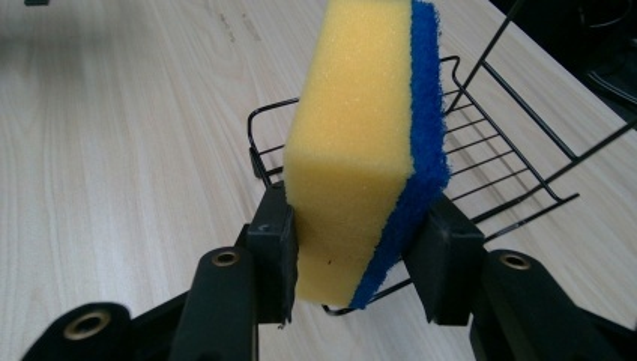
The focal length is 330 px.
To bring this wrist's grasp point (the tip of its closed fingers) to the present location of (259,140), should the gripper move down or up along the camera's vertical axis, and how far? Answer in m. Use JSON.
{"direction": "up", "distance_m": 0.042}

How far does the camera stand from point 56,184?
25.4 cm

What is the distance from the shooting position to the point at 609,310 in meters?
0.24

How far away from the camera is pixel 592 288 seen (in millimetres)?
248

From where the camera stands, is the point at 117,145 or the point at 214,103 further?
the point at 214,103

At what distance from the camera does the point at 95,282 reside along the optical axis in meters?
0.22

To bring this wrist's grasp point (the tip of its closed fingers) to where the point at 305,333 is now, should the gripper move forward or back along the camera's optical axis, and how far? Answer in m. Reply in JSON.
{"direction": "forward", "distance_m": 0.102}

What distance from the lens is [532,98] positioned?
352 millimetres

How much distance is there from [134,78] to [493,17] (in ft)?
1.43

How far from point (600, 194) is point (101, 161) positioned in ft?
1.43

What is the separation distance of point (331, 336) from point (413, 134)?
18.8cm

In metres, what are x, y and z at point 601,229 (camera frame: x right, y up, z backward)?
(0.241, -0.042, -0.276)

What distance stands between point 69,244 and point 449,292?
262 mm

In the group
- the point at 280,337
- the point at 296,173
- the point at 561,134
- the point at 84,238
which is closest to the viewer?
the point at 296,173

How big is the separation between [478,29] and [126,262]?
17.72 inches

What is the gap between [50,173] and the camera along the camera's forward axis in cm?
25.8

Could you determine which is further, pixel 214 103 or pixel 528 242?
pixel 214 103

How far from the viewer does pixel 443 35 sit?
39.0 cm

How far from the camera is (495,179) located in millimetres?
290

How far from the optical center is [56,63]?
31.9 cm

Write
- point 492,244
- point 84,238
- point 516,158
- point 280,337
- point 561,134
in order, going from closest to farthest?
1. point 280,337
2. point 84,238
3. point 492,244
4. point 516,158
5. point 561,134

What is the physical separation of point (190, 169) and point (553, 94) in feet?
1.27

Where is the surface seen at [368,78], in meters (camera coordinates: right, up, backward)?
(0.011, 0.022, -0.072)

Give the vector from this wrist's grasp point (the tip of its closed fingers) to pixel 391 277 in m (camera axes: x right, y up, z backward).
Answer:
(0.045, -0.065, -0.127)

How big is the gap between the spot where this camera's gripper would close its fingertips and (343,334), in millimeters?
141

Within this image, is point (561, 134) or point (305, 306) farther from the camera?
point (561, 134)

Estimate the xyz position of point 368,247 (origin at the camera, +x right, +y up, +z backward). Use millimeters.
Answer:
(13, -17, -83)
